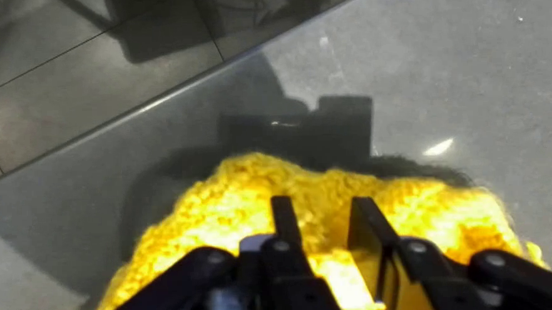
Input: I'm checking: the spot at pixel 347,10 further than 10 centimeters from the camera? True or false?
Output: True
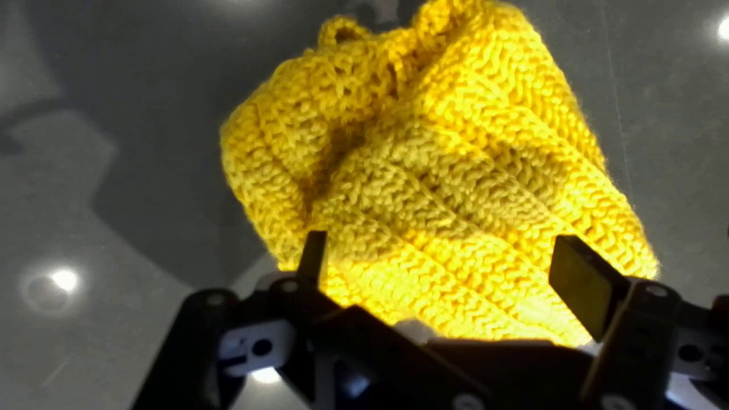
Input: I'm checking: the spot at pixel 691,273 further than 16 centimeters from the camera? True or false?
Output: True
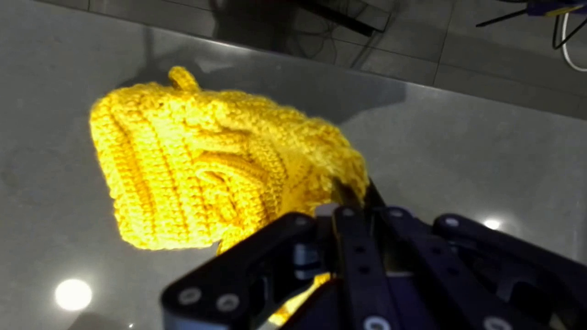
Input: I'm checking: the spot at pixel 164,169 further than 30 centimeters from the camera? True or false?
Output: False
